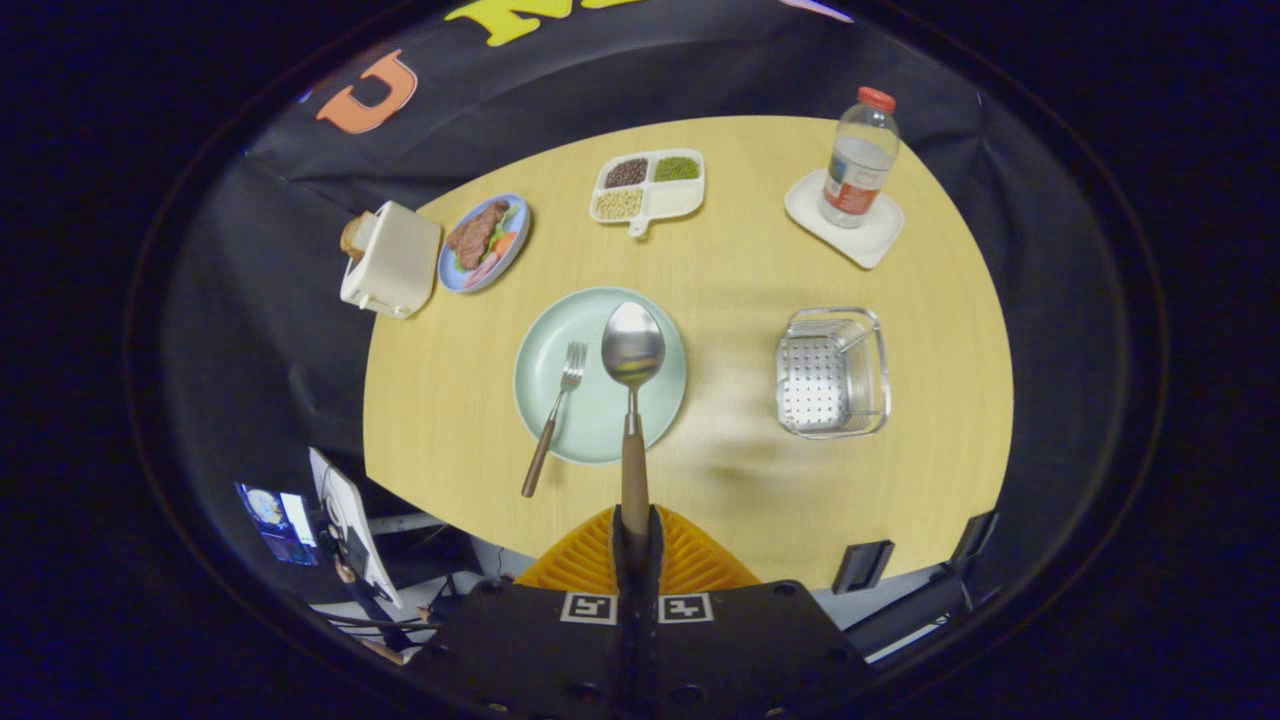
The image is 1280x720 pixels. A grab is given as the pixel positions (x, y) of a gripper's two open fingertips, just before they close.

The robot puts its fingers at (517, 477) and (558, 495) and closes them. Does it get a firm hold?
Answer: No

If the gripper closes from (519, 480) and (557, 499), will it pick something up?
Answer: No

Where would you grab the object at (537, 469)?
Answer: [[531, 436], [573, 453]]

